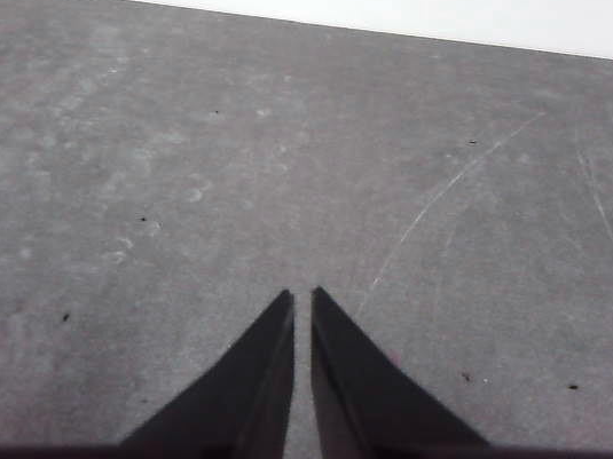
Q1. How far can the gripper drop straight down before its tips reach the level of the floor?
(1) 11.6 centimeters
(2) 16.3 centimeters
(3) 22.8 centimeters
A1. (1)

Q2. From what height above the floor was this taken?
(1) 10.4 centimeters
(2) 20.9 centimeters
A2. (2)

